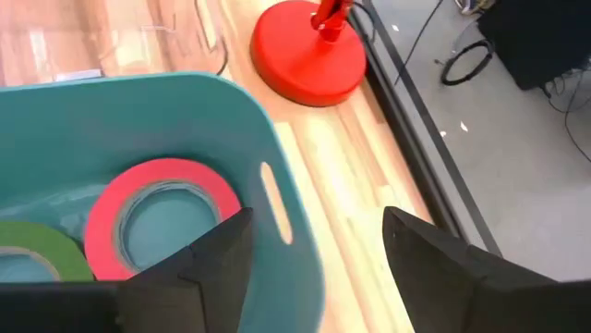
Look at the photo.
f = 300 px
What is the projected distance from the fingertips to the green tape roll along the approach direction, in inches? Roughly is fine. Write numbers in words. Three inches
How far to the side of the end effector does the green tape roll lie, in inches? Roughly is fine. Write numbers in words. Left by eight inches
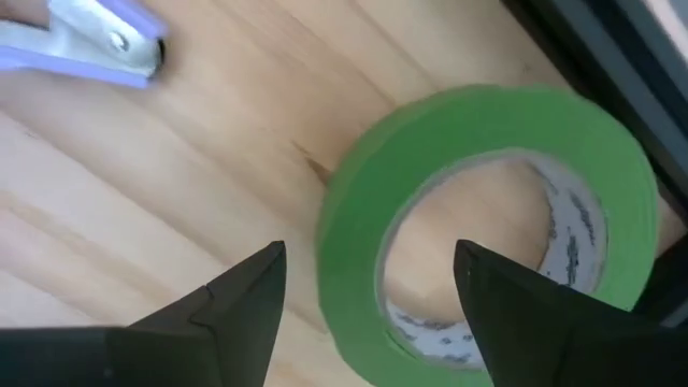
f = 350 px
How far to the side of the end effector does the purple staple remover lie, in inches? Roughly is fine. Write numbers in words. Left by three inches
